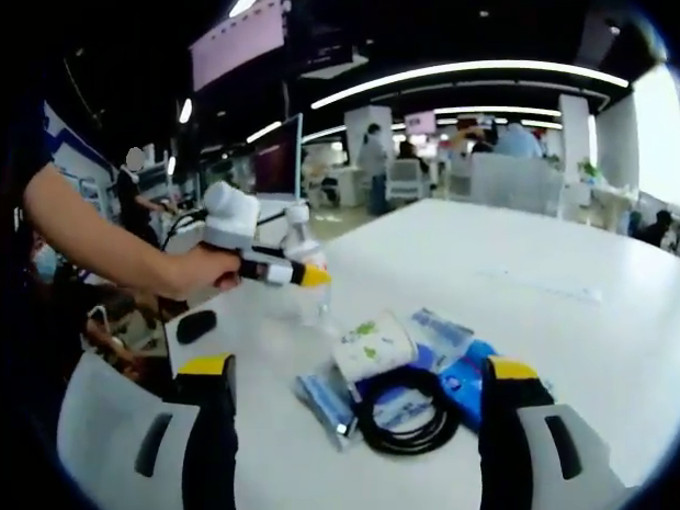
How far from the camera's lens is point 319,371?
0.925 ft

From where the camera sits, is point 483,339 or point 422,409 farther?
point 483,339

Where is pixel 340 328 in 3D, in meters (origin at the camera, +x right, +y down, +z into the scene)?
(0.000, 0.117, 0.356)

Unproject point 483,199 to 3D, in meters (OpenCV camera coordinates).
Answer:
(0.768, -0.307, 1.059)

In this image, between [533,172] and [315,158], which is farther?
[315,158]

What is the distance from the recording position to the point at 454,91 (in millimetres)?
4035

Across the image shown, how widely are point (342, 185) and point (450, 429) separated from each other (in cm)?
438.2

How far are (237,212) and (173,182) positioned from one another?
4.774m

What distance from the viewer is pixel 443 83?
12.409 feet

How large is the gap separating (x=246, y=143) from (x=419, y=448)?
5.864 m

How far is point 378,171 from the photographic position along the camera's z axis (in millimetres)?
3276

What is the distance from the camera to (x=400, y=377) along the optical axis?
232 millimetres

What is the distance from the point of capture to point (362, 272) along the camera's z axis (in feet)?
1.680

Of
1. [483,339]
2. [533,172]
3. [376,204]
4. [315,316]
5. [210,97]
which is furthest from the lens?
[376,204]

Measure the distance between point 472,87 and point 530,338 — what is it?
19.042ft

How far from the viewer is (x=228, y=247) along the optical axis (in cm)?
25.0

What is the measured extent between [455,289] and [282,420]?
361mm

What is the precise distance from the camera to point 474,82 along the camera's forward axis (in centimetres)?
330.8

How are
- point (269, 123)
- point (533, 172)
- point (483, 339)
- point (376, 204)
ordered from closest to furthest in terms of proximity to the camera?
point (483, 339) → point (533, 172) → point (376, 204) → point (269, 123)

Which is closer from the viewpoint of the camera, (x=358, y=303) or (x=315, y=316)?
(x=315, y=316)

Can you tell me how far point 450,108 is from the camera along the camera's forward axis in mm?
4469

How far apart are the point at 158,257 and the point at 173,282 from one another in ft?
0.110

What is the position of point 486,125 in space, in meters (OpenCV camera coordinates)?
(2.002, -1.830, 2.389)
